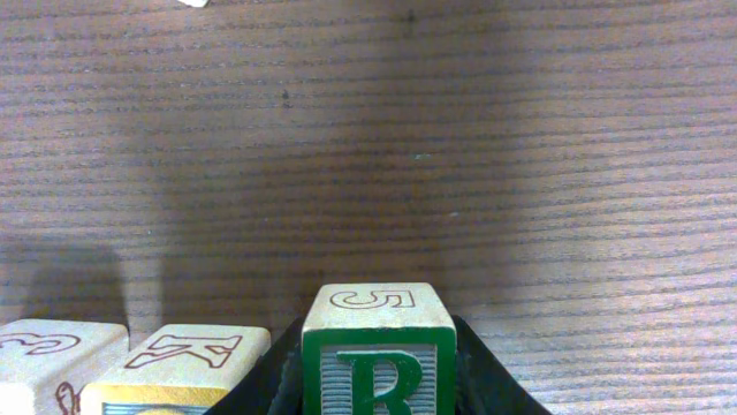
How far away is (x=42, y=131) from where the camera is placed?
9.6 centimetres

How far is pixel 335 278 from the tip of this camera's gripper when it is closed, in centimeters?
1.8

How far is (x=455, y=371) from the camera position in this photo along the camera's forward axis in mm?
72

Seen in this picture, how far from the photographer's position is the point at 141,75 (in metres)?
0.10

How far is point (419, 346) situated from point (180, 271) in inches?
2.65

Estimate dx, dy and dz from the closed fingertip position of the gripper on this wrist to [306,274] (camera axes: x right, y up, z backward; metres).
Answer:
(-0.016, 0.016, -0.006)

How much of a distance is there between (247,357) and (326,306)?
0.02m

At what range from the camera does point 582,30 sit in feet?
0.32

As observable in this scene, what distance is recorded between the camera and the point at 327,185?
99 millimetres

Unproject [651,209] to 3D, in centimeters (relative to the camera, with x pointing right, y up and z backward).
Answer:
(7.7, 0.0, -10.2)

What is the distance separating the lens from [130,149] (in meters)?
0.10

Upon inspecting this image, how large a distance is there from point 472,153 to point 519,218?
0.02 meters

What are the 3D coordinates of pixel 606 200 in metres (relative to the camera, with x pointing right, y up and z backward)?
(0.064, 0.002, -0.102)

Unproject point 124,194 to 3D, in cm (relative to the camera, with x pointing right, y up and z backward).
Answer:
(-6.5, 0.4, -9.8)

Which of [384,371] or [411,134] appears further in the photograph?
[411,134]

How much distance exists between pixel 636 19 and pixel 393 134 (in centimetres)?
7.2

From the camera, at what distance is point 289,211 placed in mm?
99

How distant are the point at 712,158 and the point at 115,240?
0.536ft

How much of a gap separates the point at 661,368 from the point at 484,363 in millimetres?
73

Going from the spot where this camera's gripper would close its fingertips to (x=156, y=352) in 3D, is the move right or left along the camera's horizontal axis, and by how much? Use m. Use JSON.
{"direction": "left", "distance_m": 0.047}

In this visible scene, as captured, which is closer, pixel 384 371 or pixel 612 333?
pixel 384 371

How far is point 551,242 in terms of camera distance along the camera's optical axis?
0.336 feet

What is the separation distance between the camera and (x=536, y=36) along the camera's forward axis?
98mm
